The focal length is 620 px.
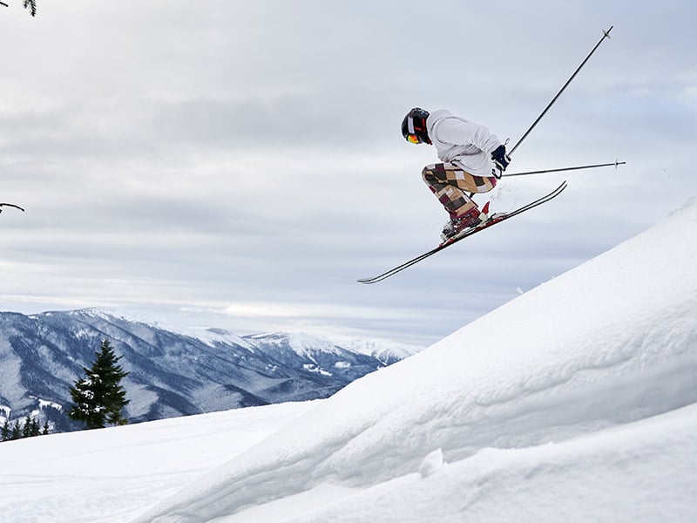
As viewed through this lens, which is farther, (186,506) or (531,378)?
(186,506)

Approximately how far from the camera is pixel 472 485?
320 centimetres

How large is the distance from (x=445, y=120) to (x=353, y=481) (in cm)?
723

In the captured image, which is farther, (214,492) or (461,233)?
(461,233)

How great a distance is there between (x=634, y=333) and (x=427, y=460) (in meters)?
1.50

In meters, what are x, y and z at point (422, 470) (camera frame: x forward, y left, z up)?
(3.57, -0.42, -1.19)

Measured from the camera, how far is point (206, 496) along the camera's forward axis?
558 centimetres

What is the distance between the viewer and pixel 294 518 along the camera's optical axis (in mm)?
4242

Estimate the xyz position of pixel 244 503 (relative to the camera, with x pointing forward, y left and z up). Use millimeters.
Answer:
(5285, 881, -2046)

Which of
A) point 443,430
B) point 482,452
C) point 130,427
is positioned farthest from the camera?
point 130,427

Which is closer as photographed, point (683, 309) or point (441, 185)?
point (683, 309)

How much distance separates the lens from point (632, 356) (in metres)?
3.72

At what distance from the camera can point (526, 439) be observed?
3863 millimetres

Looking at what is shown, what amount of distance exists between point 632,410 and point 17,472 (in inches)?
405

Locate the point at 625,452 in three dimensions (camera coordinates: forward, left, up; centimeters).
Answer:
(290, -129, -89)

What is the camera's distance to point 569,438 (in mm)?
3656

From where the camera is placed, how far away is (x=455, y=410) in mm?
4262

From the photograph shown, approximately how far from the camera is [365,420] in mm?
4914

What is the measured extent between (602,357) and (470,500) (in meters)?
1.32

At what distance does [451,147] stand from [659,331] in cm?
726

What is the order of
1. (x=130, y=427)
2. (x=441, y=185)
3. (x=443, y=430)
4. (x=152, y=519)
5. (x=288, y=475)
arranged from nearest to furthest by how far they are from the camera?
(x=443, y=430) → (x=288, y=475) → (x=152, y=519) → (x=441, y=185) → (x=130, y=427)

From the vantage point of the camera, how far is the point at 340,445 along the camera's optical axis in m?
4.87

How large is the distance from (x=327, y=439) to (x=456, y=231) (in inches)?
282
